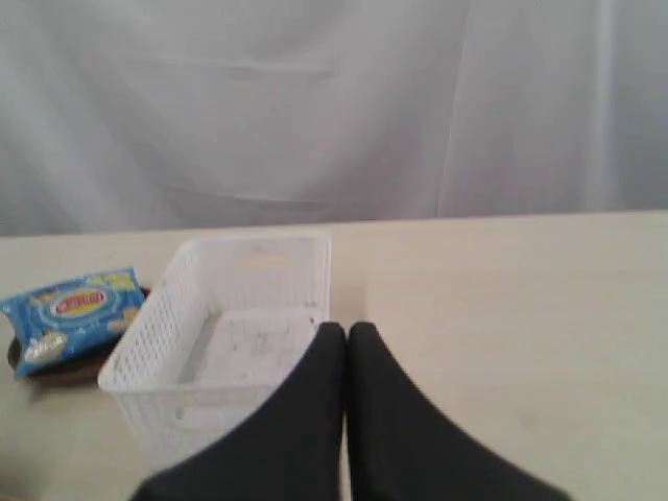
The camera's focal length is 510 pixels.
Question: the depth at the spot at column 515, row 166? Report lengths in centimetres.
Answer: Roughly 98 cm.

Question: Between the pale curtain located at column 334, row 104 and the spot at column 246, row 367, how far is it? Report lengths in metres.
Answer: Roughly 0.61 m.

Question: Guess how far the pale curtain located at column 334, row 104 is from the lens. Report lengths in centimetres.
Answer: Roughly 95 cm.

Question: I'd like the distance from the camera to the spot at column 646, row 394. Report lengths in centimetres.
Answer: Roughly 41 cm.

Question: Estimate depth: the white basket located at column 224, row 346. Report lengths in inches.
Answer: Roughly 20 in.

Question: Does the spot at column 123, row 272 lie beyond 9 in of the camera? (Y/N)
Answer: Y.

